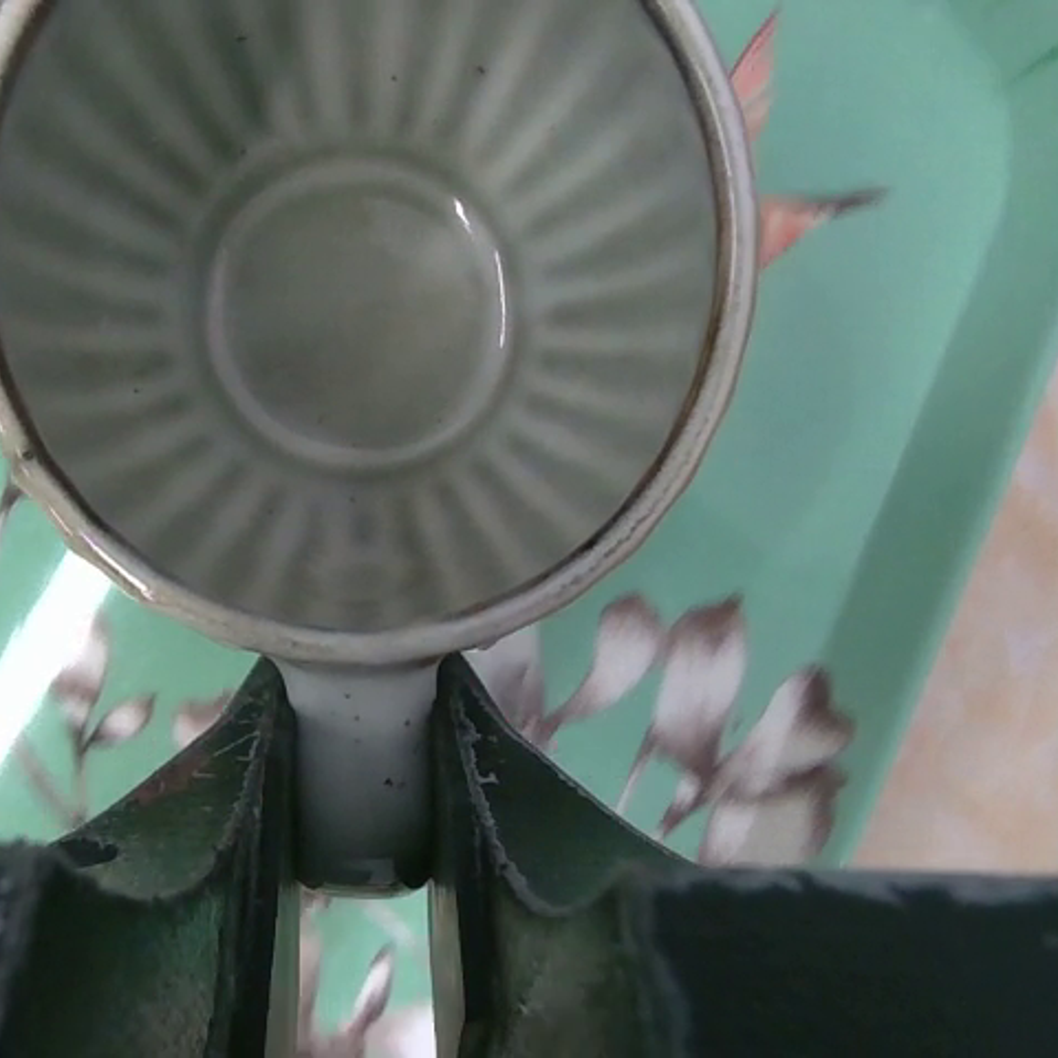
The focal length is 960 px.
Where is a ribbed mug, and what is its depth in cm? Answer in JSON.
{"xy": [358, 309], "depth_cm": 13.8}
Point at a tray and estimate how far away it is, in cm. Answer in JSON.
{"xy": [988, 375], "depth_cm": 17.6}
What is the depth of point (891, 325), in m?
0.180
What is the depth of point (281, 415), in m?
0.138
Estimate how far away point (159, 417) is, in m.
0.125
